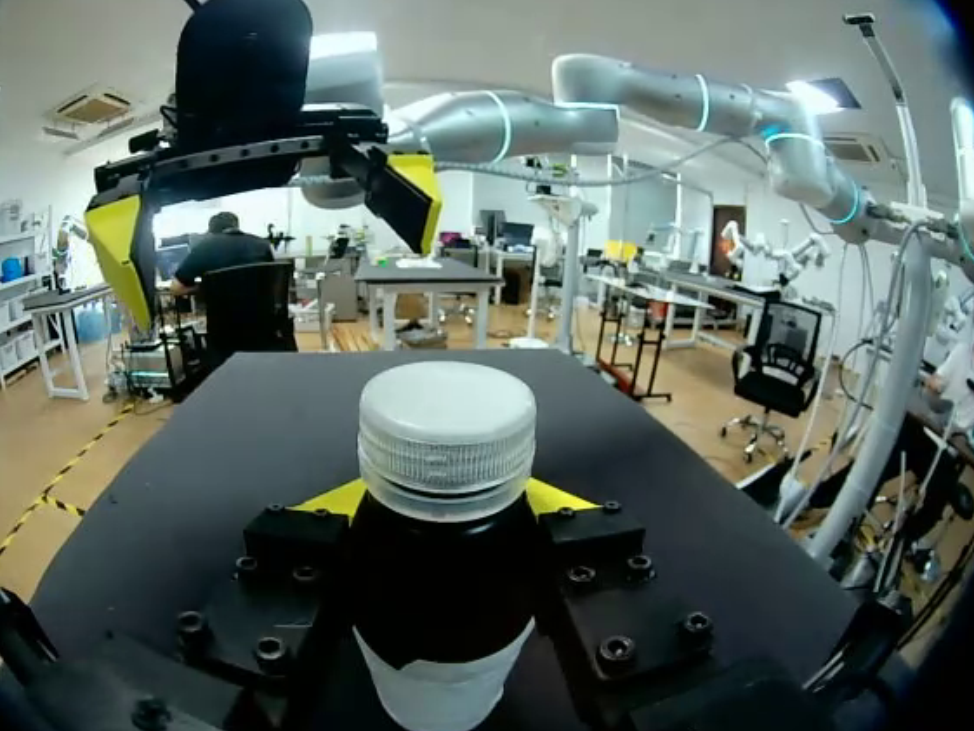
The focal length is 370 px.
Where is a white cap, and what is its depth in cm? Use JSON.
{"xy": [445, 426], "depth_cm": 7.8}
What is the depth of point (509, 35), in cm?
213.2
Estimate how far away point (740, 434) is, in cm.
165.9
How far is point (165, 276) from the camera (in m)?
1.776
